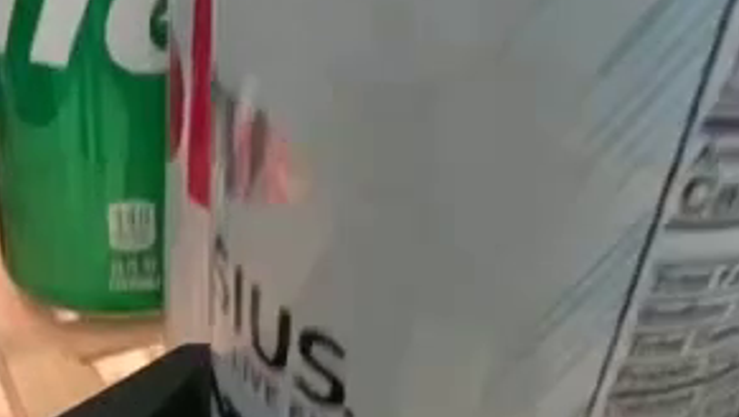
Relative to the camera, the point at (16,408) is deeper than the point at (714,288) by 0.14 m.
The estimated depth of the point at (36,80) from the camera is 0.18 m.
The depth of the point at (67,209) is 0.20 m.
Seen from the camera, the point at (356,344) lies at a depth of 0.06 m.
In the real scene, the point at (714,288) and the point at (280,118) are separated by 0.03 m, point to point.
The distance of the point at (16,408) from the point at (239,13) is about 0.17 m.
